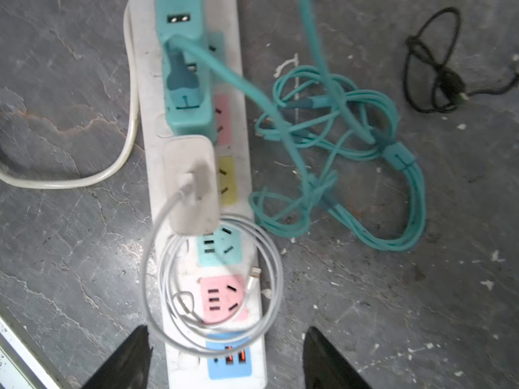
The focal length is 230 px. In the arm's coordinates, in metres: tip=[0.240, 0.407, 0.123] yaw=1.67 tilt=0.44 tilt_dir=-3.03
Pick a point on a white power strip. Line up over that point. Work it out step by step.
White power strip: pixel (244, 385)
Where the gripper would land: (227, 272)
Error right in the image: about 0.014 m
Error up in the image: about -0.085 m
Image right, in the arm's axes = (cos(yaw), sin(yaw)) = (cos(1.67), sin(1.67)) = (-0.099, 0.995)
Image up, in the arm's axes = (-sin(yaw), cos(yaw)) = (-0.995, -0.099)
Move = error right * image right + error up * image up = 0.014 * (-0.099, 0.995) + (-0.085) * (-0.995, -0.099) = (0.083, 0.022) m
Target = tip + move = (0.240, 0.407) + (0.083, 0.022) = (0.323, 0.429) m
Length of the move = sqrt(0.083^2 + 0.022^2) = 0.086 m
Lined up to begin with (within 0.02 m)? 0.086 >= 0.02, so no
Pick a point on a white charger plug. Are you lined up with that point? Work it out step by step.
White charger plug: pixel (192, 181)
Where the gripper would land: (227, 272)
Error right in the image: about -0.016 m
Error up in the image: about 0.060 m
Image right, in the arm's axes = (cos(yaw), sin(yaw)) = (cos(1.67), sin(1.67)) = (-0.099, 0.995)
Image up, in the arm's axes = (-sin(yaw), cos(yaw)) = (-0.995, -0.099)
Move = error right * image right + error up * image up = -0.016 * (-0.099, 0.995) + 0.060 * (-0.995, -0.099) = (-0.058, -0.022) m
Target = tip + move = (0.240, 0.407) + (-0.058, -0.022) = (0.182, 0.385) m
Length of the move = sqrt((-0.058)^2 + (-0.022)^2) = 0.062 m
Lined up (within 0.02 m)? 0.062 >= 0.02, so no
